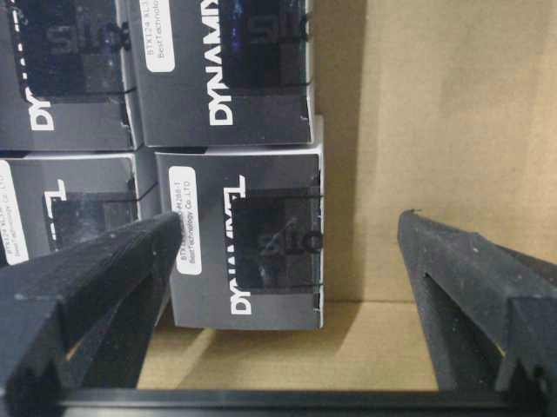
**Which one is more distant from the lens: the spot at (54, 135) or the spot at (459, 25)?**
spot at (459, 25)

**distance camera the spot at (131, 281)
Report lengths in millimetres. Leave out the unit.**
118

**Compared with the spot at (318, 190), is the spot at (450, 215) farther from the camera?**
yep

